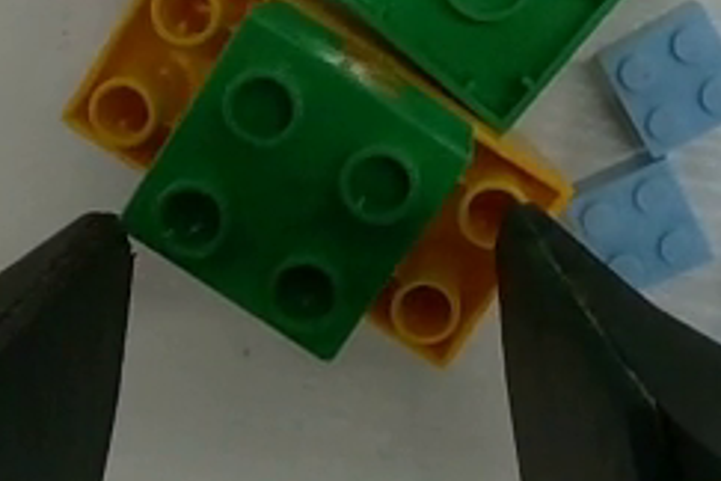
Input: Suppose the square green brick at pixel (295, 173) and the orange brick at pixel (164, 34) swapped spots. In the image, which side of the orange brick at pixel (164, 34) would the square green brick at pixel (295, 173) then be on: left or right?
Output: left
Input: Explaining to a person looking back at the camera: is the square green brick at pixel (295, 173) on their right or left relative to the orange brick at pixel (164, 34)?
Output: left
